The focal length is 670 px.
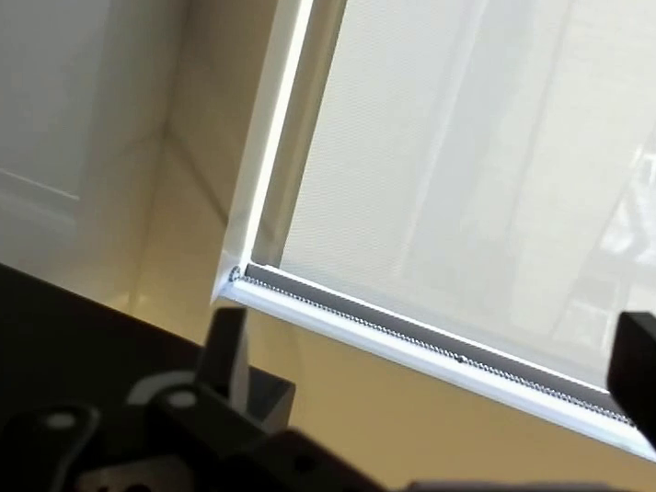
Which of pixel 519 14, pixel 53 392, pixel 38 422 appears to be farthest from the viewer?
pixel 519 14

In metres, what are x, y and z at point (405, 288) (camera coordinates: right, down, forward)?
(0.096, 0.053, 0.847)

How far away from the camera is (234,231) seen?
79.9 cm

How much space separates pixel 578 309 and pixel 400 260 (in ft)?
0.703

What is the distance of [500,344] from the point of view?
834 mm

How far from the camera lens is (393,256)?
0.841 metres

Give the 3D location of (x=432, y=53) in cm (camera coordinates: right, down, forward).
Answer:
(11.7, -21.5, 76.5)

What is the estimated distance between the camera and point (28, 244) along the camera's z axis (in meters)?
0.611

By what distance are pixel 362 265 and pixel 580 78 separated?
325mm

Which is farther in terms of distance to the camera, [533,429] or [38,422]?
[533,429]

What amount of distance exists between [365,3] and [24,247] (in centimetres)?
45.4

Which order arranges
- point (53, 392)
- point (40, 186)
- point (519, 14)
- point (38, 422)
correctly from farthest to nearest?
point (519, 14) → point (40, 186) → point (53, 392) → point (38, 422)

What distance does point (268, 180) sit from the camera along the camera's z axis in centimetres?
84.0

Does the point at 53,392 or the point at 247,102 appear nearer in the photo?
the point at 53,392

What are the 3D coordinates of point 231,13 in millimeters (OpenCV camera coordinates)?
(-102, -245, 712)

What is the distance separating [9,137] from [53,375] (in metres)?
0.327

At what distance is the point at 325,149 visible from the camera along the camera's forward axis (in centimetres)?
82.6

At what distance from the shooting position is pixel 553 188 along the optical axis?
77.3 cm

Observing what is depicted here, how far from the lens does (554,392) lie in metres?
0.787

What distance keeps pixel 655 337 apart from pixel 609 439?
653 mm

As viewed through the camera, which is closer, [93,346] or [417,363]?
[93,346]

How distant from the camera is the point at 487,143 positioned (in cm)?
77.7

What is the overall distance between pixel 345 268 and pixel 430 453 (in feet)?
0.810
